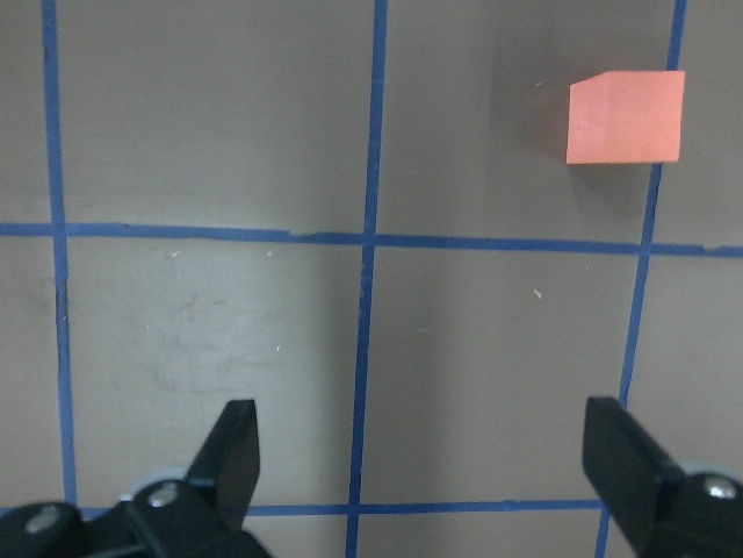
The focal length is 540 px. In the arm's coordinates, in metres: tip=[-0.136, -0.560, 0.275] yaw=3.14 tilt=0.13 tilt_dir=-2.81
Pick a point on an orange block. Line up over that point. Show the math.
Orange block: pixel (625, 113)
Spot straight below the gripper: (358, 267)
Error right in the picture ≈ 0.189 m
Error up in the picture ≈ 0.114 m
Picture right, in the arm's axes = (cos(yaw), sin(yaw)) = (cos(3.14), sin(3.14)) = (-1.000, 0.002)
Picture up, in the arm's axes = (-sin(yaw), cos(yaw)) = (-0.002, -1.000)
Move = error right * picture right + error up * picture up = 0.189 * (-1.000, 0.002) + 0.114 * (-0.002, -1.000) = (-0.189, -0.114) m
New position = tip + move = (-0.136, -0.560) + (-0.189, -0.114) = (-0.325, -0.674) m
Length of the move = sqrt((-0.189)^2 + (-0.114)^2) = 0.221 m
Lined up to begin with (within 0.02 m)? 0.221 >= 0.02, so no
